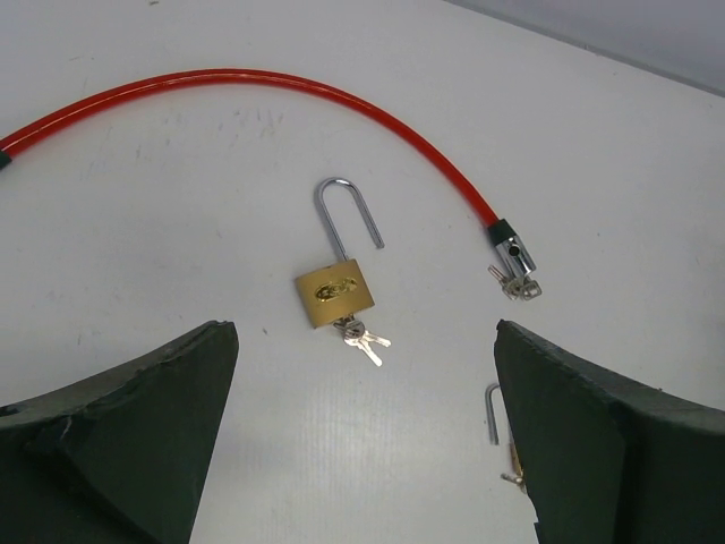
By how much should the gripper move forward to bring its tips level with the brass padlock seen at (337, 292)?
0.146 m
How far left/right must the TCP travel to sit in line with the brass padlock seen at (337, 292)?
Left: 0.024 m
